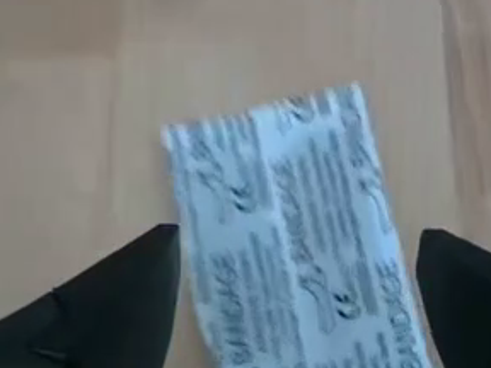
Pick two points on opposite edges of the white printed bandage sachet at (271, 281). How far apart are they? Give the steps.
True size ≈ 5.5 cm
Endpoints: (195, 296), (401, 257)
Apparent size = √((401 − 195)² + (296 − 257)²) = 210 px
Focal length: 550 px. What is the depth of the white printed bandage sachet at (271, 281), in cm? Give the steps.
Distance = focal length × true size / apparent size = 550 × 5.5 / 210 = 14.4 cm
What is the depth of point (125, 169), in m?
0.155
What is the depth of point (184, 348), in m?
0.144
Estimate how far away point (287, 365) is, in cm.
14.2
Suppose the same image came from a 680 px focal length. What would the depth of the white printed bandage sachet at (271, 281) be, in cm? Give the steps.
Distance = focal length × true size / apparent size = 680 × 5.5 / 210 = 17.8 cm
